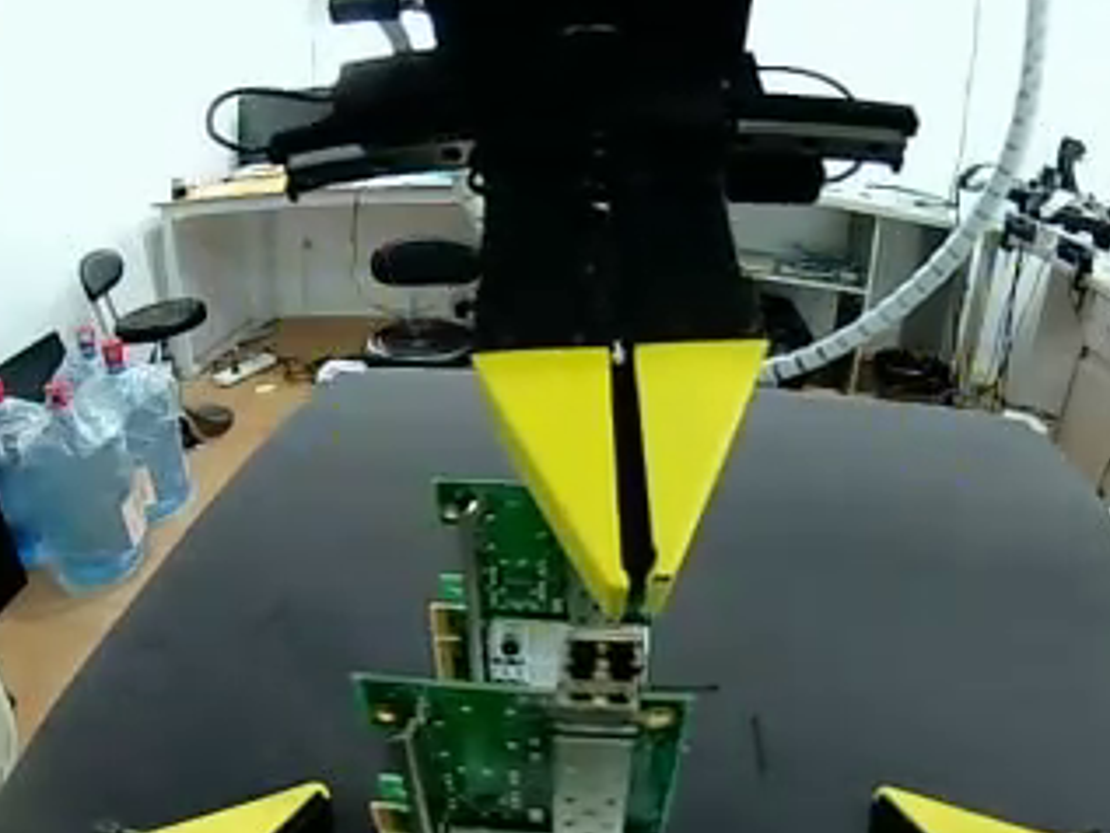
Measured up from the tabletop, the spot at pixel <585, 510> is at 19.3 cm.
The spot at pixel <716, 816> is 0.0 cm above the tabletop.
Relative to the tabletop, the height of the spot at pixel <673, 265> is 22.2 cm.
